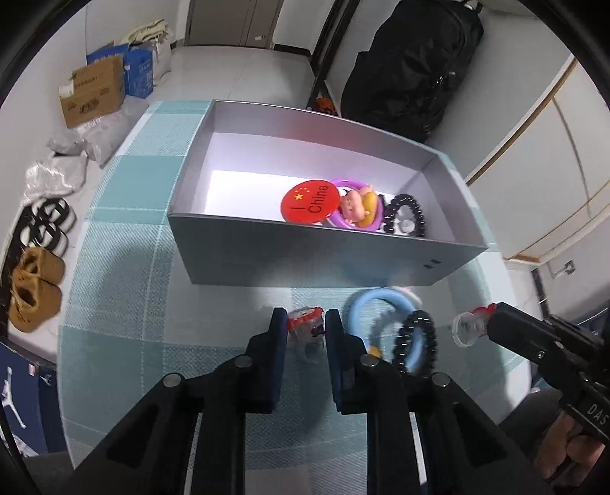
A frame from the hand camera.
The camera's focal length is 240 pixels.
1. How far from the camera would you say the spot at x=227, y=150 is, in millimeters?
Approx. 150 millimeters
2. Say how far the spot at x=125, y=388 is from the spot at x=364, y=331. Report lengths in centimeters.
Approx. 14.6 centimeters
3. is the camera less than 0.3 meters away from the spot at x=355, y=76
No
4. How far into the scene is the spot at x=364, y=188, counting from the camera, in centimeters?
Approx. 16.3 centimeters
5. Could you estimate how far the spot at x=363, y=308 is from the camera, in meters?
Approx. 0.147 meters
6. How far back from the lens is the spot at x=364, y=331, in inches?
Approx. 5.5 inches
